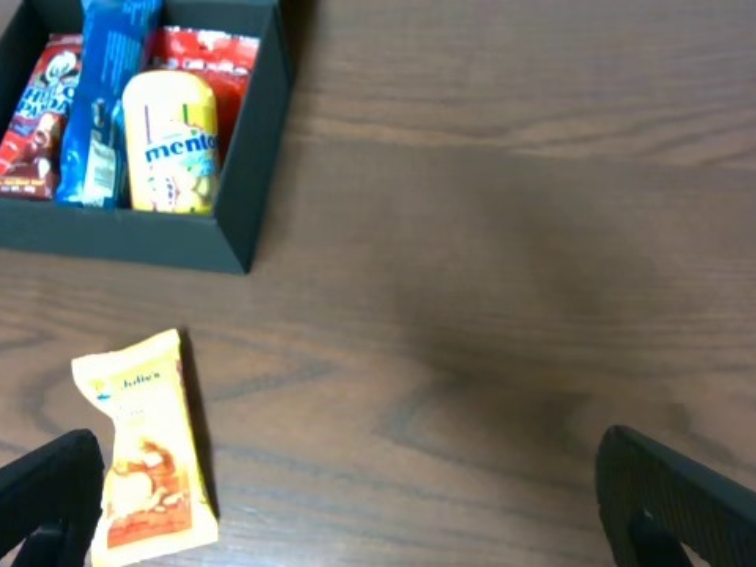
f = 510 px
### By how much, and which way, is the yellow packet at (159, 520) off to the side of the gripper? Tell me briefly.
Close to 10.1 cm left.

### Along the gripper's forward direction, how far do the fingertips have left to the blue packet at (106, 62)? Tell me briefly.
Close to 29.2 cm.

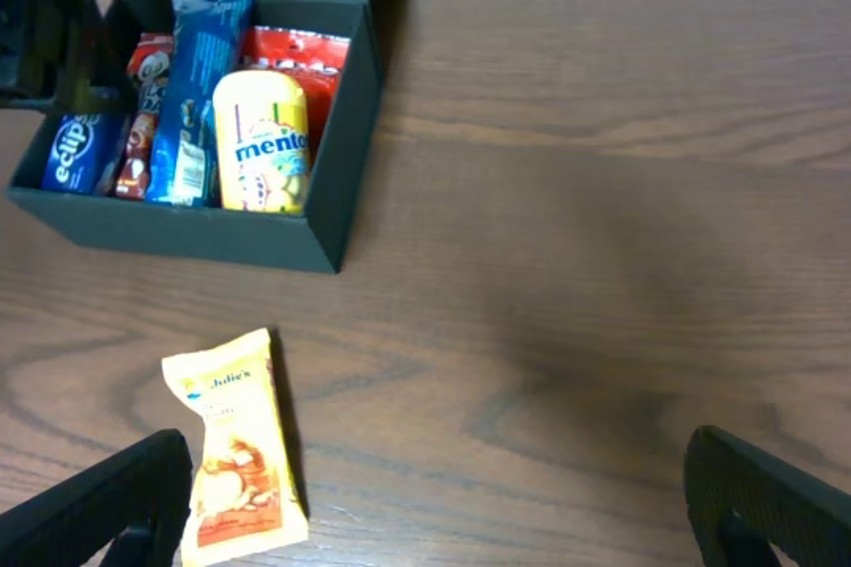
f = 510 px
### By how much, and which way, is the red packet at (303, 54) off to the side of the gripper? Tell me briefly.
Close to 9.8 cm left.

### Along the gripper's forward direction, how far do the fingertips have left to the red packet at (303, 54)? Tell me briefly.
Close to 34.6 cm.

